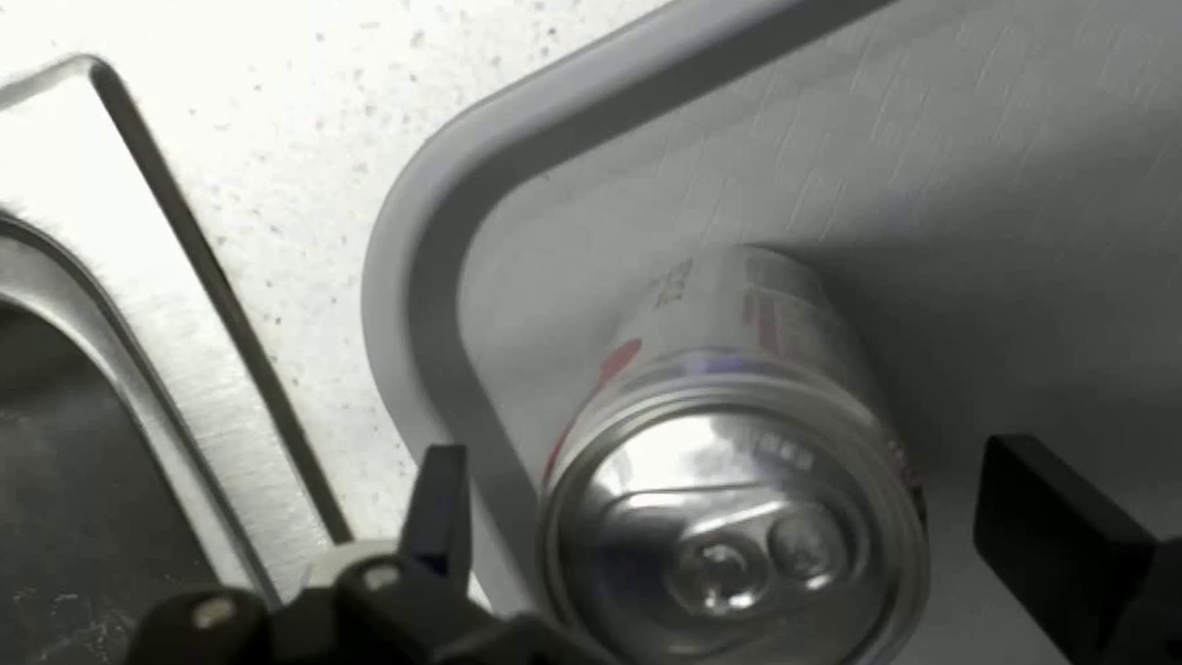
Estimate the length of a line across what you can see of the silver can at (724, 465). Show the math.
True size ≈ 4.9 cm
Edge pixels: (545, 477), (904, 455)
Size in pixels = √((904 − 545)² + (477 − 455)²) = 360 px
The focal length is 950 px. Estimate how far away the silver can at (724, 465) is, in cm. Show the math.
Depth = focal length × true size / size in pixels = 950 × 4.9 / 360 = 12.9 cm
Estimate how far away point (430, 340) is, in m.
0.232
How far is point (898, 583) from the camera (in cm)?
12.9
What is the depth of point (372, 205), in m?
0.235
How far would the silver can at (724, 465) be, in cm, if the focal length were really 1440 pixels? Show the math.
Depth = focal length × true size / size in pixels = 1440 × 4.9 / 360 = 19.6 cm
